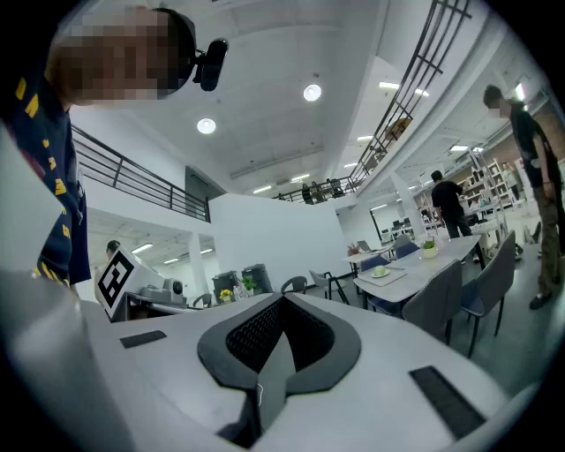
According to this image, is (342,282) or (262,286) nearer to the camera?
(342,282)

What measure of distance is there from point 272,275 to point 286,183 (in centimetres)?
506.9

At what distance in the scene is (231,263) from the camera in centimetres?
372.5

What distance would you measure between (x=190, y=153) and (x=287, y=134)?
363.1 cm

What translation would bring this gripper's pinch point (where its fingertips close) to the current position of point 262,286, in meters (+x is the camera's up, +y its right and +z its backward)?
(-1.295, -0.490, -2.917)

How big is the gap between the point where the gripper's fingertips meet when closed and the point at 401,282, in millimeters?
961

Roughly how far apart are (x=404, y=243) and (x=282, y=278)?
2.975 m

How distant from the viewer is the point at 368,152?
3738 mm

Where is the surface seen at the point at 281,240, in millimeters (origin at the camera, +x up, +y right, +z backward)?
(-293, -63, -3713)

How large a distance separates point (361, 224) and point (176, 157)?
7.634m

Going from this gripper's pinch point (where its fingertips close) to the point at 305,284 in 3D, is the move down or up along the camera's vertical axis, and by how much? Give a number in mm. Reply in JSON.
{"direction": "down", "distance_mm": 896}

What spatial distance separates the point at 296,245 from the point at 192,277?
462.9 centimetres

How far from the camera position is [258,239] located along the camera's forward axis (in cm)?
376.5

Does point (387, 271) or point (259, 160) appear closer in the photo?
point (387, 271)

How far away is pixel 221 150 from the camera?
4480 mm

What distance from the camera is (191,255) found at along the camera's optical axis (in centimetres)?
309.9

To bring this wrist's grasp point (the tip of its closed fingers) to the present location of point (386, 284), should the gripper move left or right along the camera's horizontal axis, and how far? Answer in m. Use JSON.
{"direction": "right", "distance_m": 0.678}

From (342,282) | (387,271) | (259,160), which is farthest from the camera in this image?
(259,160)

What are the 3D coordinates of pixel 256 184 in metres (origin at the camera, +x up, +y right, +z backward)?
(2.484, -1.450, -6.858)

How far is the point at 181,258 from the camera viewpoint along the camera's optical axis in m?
4.975

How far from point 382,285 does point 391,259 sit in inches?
81.36

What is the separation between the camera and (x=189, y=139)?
3237 millimetres

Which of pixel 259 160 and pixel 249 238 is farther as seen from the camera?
pixel 259 160

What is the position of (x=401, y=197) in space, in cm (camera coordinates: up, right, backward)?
(87.7, 313.5, -280.7)

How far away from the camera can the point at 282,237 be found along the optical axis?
372.7 cm

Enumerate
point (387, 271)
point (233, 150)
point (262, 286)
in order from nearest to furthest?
point (387, 271)
point (262, 286)
point (233, 150)

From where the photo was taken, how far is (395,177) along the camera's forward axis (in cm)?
282.7
